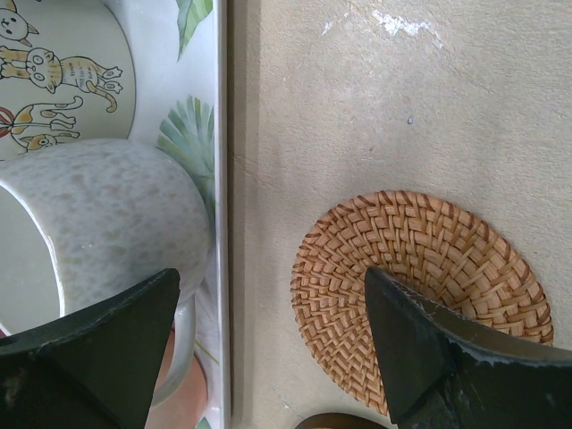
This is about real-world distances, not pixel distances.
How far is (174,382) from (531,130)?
184 mm

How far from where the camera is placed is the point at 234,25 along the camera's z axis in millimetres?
166

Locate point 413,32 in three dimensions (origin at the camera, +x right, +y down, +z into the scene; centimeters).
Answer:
(4.5, -6.8, 12.7)

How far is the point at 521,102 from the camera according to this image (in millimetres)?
114

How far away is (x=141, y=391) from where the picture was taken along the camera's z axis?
0.354 feet

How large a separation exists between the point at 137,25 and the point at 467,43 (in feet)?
0.56

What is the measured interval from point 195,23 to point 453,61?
0.12 metres

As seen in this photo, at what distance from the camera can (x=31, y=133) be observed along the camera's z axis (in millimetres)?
166

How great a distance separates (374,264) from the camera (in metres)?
0.15

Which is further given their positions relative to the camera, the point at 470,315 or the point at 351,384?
the point at 351,384

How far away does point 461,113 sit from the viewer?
0.407ft

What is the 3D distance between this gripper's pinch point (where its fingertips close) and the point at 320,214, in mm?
38

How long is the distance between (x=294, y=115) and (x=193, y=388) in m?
0.18

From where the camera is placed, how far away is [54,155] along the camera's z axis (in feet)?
0.45

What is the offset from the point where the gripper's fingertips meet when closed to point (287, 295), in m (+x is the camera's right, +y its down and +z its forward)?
(0.007, 0.017, 0.038)

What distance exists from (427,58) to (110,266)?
14.0cm

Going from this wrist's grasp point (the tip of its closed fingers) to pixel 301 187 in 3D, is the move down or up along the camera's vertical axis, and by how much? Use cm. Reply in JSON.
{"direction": "up", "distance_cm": 3.9}

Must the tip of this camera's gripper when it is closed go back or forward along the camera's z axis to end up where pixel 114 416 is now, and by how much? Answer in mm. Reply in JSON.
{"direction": "back", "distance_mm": 57}

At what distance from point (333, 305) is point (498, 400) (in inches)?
4.45

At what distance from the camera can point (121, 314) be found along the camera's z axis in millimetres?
95

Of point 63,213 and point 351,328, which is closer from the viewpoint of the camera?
point 63,213

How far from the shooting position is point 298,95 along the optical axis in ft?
0.52

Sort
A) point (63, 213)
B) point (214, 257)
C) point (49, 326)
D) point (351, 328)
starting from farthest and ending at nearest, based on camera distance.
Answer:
point (214, 257), point (351, 328), point (63, 213), point (49, 326)

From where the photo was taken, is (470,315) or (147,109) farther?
(147,109)

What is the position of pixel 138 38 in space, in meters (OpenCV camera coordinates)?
(-0.085, -0.100, 0.193)

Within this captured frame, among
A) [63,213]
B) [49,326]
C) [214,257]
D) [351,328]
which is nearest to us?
[49,326]

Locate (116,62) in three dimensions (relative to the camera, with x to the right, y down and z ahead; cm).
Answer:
(-9.5, -8.5, 18.8)
